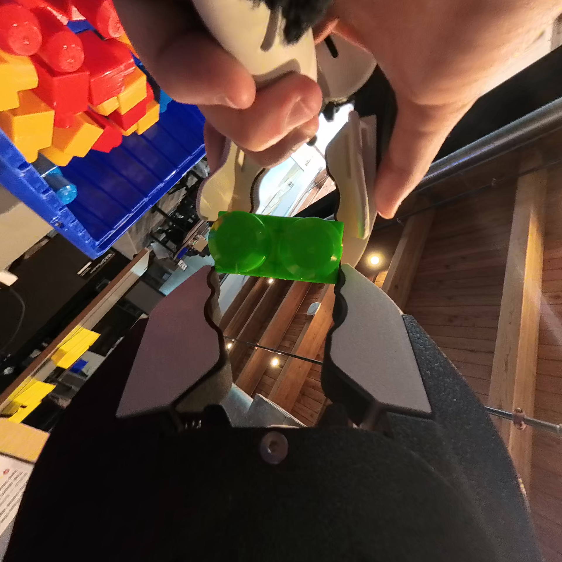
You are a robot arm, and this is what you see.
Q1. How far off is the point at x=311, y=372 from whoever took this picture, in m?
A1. 3.70

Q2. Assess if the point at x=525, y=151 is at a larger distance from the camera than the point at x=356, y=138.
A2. Yes

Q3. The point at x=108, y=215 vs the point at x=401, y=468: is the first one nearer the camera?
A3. No

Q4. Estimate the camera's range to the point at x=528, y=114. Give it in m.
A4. 2.47

